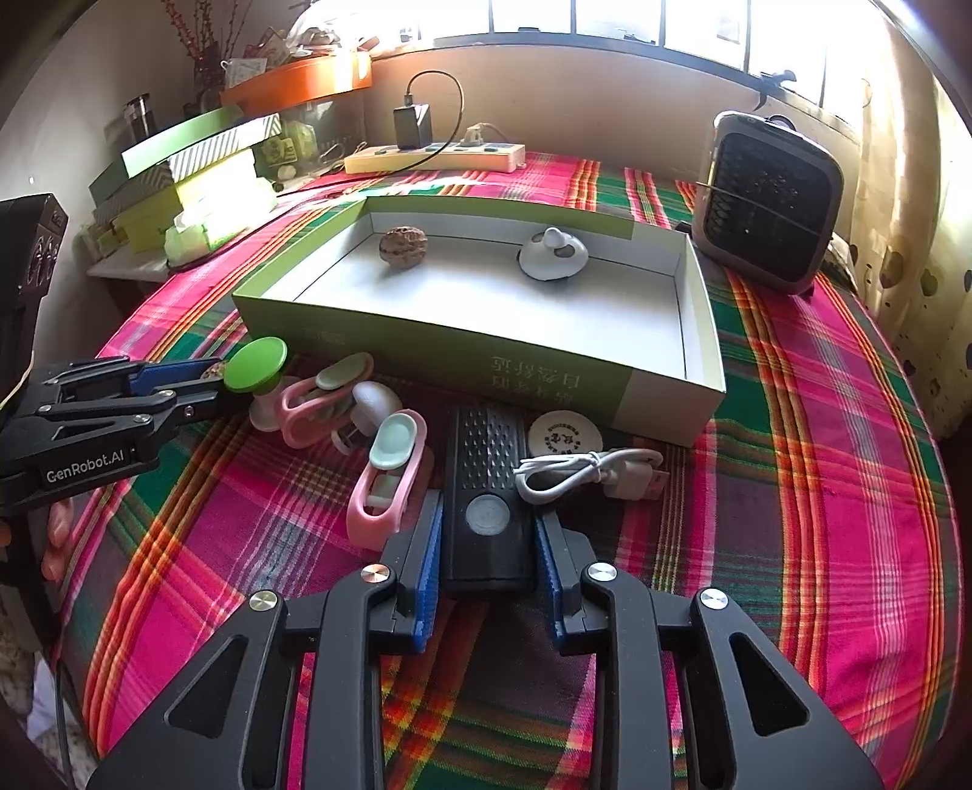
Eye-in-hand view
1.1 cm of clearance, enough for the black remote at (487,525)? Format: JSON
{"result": false}
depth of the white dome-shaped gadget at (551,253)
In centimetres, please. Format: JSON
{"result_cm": 21}
